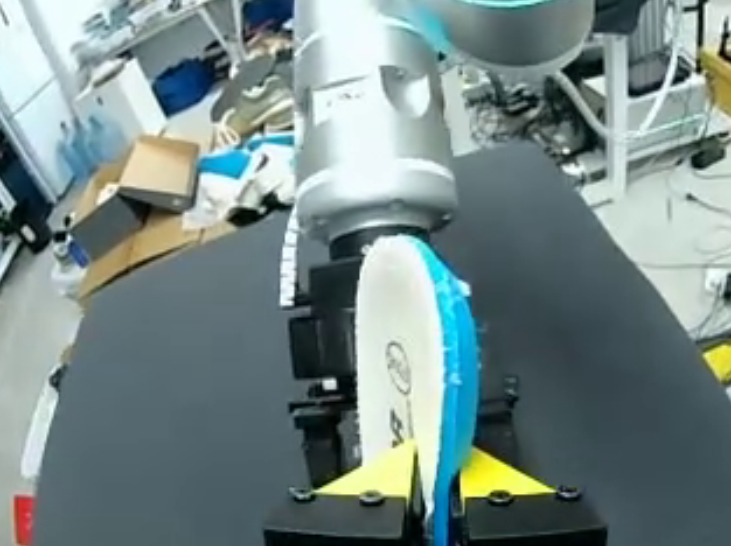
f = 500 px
depth of the spot at pixel <430, 59>
Use cm. 28.4
what depth is the spot at pixel <330, 535> at
Use cm. 7.5
What depth does the camera see the spot at pixel <610, 253> at (cm)? 42.2
Looking at this photo, what's the depth of the spot at pixel <57, 61> (cm)? 334.4
Work out how far the spot at pixel <61, 460> is from the camera's viewpoint. Use cm. 46.8
Order the spot at pixel <260, 148> and the spot at pixel <251, 519> by distance to the camera: which is closest? spot at pixel <251, 519>
Find the distance between the spot at pixel <57, 61> and the spot at pixel <260, 148>. Use cm. 359.7
dist the spot at pixel <330, 535> to the spot at pixel <610, 253> (cm)? 42.4
